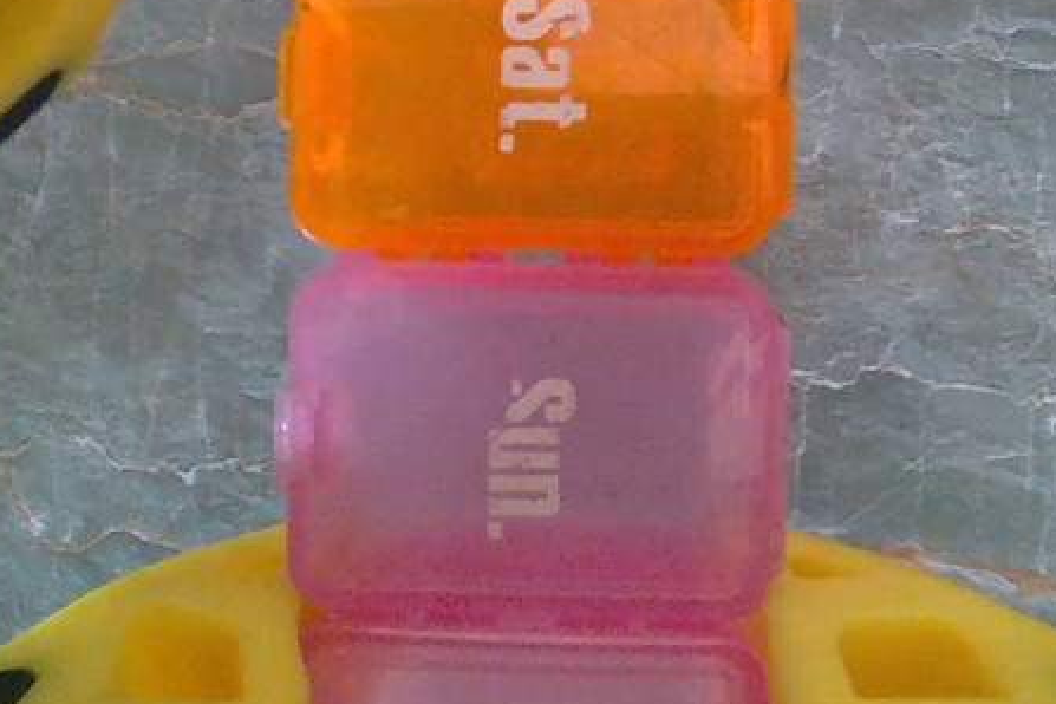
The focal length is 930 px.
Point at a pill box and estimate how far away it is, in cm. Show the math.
Position in the image: (523, 74)
Edges: (284, 74), (792, 78)
Apparent size = √((792 − 284)² + (78 − 74)²) = 508 px
Real size ≈ 4.0 cm
Distance from the camera = focal length × real size / apparent size = 930 × 4.0 / 508 = 7.3 cm
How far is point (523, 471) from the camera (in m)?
0.071
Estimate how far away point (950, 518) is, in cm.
14.9
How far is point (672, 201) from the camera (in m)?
0.071
